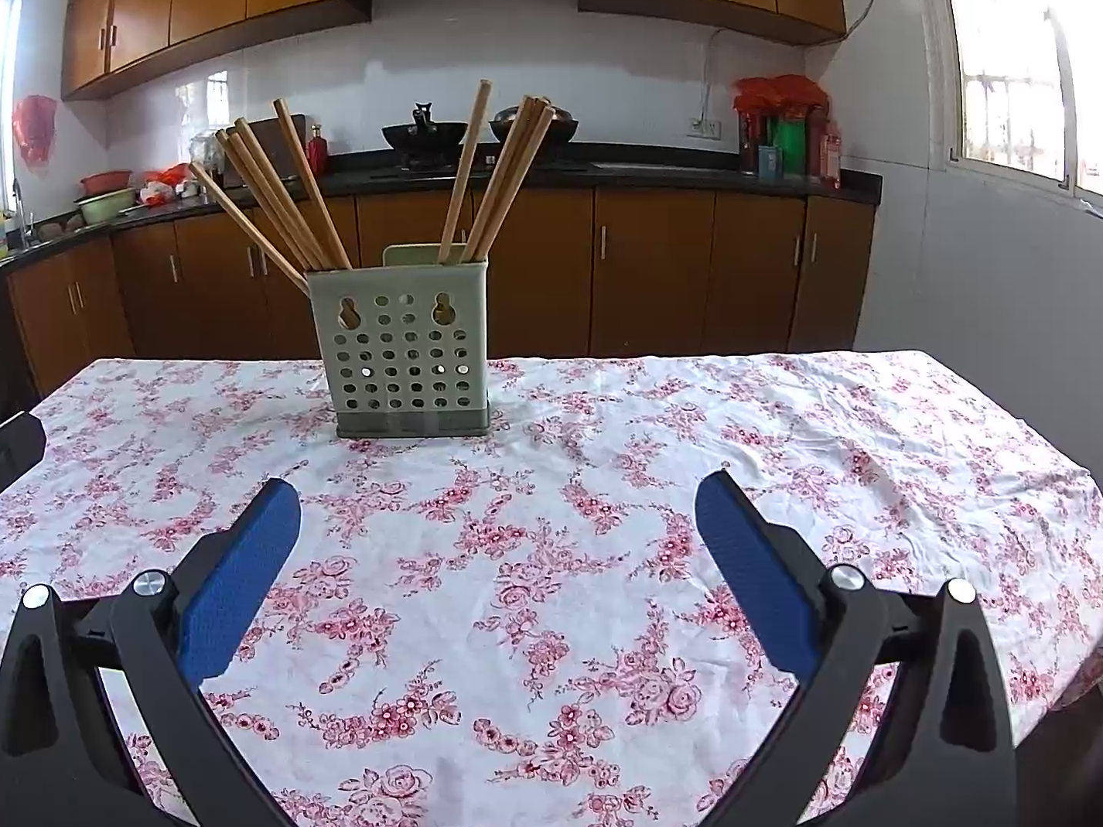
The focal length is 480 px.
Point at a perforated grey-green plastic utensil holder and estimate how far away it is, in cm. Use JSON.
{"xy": [403, 330], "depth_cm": 34.4}
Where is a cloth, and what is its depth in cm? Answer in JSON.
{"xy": [501, 633], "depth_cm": 21.0}
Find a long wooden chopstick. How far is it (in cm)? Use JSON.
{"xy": [295, 218], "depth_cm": 29.7}
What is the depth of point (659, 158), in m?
1.87
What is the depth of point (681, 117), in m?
1.81
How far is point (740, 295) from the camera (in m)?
1.53
